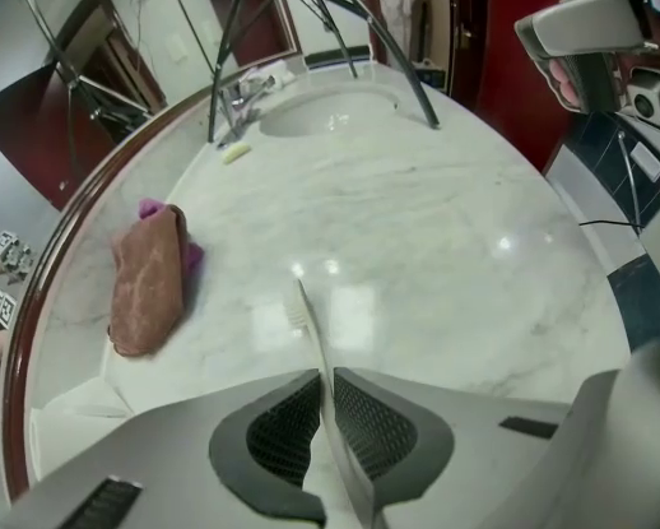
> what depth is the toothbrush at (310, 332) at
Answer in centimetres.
12.9
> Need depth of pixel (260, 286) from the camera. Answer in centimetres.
15.9
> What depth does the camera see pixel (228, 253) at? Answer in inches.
7.4
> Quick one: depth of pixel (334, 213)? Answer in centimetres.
18.6
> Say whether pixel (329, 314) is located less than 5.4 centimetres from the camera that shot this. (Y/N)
N
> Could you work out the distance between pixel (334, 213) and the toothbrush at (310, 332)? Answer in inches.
4.5
